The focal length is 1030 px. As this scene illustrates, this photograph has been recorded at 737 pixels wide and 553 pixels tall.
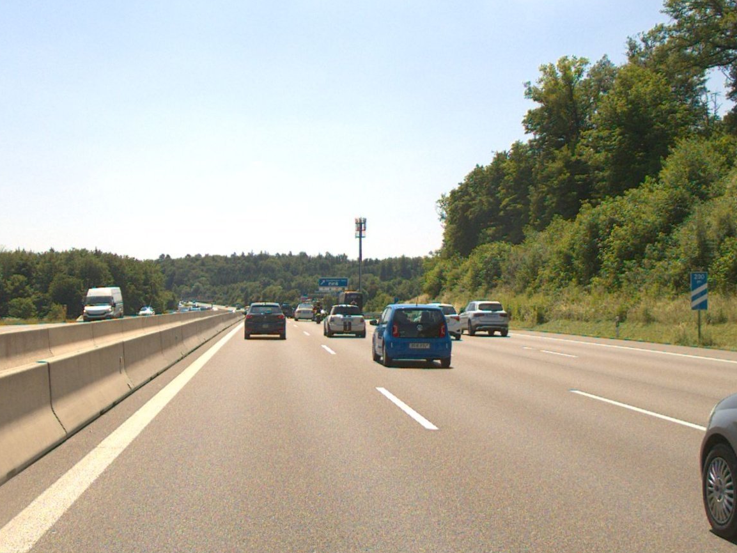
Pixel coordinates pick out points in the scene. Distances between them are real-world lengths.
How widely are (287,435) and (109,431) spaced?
2111mm

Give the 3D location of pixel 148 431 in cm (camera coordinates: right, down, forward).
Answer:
(-260, 175, 1207)

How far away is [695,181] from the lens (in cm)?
5979

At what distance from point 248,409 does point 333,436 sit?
299cm

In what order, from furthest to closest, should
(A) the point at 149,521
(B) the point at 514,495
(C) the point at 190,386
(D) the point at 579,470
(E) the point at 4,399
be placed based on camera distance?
(C) the point at 190,386
(D) the point at 579,470
(E) the point at 4,399
(B) the point at 514,495
(A) the point at 149,521

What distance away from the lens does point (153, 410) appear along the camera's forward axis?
1426cm

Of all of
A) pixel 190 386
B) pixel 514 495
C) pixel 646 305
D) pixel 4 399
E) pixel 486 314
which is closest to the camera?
pixel 514 495

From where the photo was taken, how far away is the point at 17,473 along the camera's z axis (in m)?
8.71

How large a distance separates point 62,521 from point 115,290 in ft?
221

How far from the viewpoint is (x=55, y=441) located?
10.3 meters

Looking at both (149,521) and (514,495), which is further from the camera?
(514,495)

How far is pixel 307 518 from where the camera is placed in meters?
7.34

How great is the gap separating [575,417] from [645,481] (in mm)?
5111

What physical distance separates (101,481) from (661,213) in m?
53.4

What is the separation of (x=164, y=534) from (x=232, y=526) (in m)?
0.53

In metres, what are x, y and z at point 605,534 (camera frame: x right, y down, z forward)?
(1.58, 1.64, 7.03)

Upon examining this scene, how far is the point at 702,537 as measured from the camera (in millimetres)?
7066

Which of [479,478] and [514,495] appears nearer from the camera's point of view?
[514,495]

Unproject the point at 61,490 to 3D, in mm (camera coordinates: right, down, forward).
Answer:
(-2473, 1649, 8140)

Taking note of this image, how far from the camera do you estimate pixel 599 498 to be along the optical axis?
8.36m

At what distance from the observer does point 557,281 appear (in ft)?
249

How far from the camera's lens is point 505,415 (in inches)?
565

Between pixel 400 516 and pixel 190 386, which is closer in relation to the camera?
pixel 400 516
